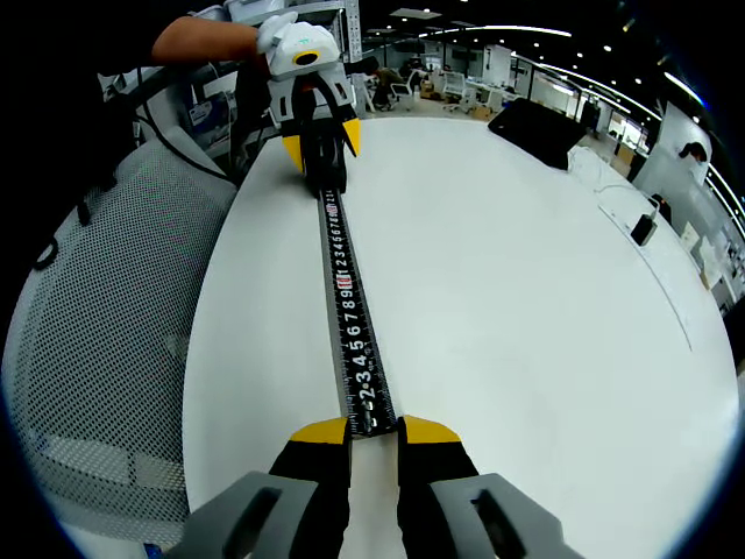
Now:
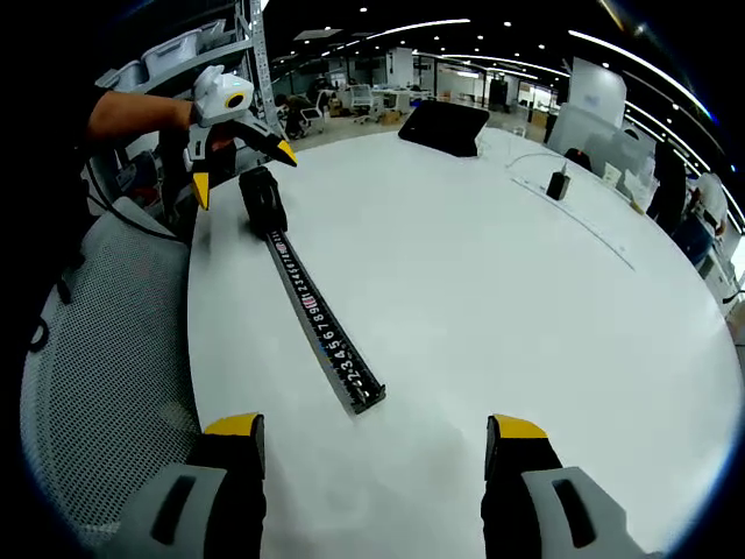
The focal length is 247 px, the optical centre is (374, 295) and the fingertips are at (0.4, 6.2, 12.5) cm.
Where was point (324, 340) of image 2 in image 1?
[346, 336]
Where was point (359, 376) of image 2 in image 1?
[373, 397]
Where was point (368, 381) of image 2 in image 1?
[382, 407]
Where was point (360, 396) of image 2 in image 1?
[366, 422]
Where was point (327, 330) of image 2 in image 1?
[354, 323]
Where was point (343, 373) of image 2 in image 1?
[356, 386]
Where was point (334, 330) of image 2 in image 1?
[363, 326]
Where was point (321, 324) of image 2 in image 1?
[349, 314]
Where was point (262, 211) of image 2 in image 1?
[319, 165]
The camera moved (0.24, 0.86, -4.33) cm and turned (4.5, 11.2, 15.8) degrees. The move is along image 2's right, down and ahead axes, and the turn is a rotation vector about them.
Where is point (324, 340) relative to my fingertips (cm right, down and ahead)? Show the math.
Same point in image 1: (346, 336)
Lens distortion: small
With the camera's turn undone = (346, 336) rotated by (-4.5, -11.2, -15.8) degrees = (311, 371)
Shift in y = 371 − 340 = 31 px
Pixels from centre = 371 − 295 = 76 px
Depth = (focal length × move down − pixels from centre × move ahead) ÷ shift = (247 × 0.86 − 76 × (-4.33)) ÷ 31 = (212.42 − (-329.08)) ÷ 31 = 541.5 ÷ 31 = 17.5 cm
Right of the camera ≈ -3.7 cm
Down from the camera ≈ 3.3 cm
Offset = (right, down, depth) − fingertips = (-3.7, 3.3, 17.5) − (0.4, 6.2, 12.5) = (-4.1, -2.9, 5.0) cm
Would the fingertips close on that exact spot? no
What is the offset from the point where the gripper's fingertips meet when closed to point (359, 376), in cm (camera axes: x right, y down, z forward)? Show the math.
Same point in image 1: (373, 397)
Lens distortion: small
With the camera's turn undone = (373, 397) rotated by (-4.5, -11.2, -15.8) degrees = (356, 424)
Shift in y = 424 − 376 = 48 px
Pixels from centre = 424 − 295 = 129 px
Depth = (focal length × move down − pixels from centre × move ahead) ÷ shift = (247 × 0.86 − 129 × (-4.33)) ÷ 48 = (212.42 − (-558.57)) ÷ 48 = 770.99 ÷ 48 = 16.1 cm
Right of the camera ≈ -1.0 cm
Down from the camera ≈ 5.5 cm
Offset = (right, down, depth) − fingertips = (-1.0, 5.5, 16.1) − (0.4, 6.2, 12.5) = (-1.4, -0.7, 3.6) cm
Would the fingertips close on that exact spot? no
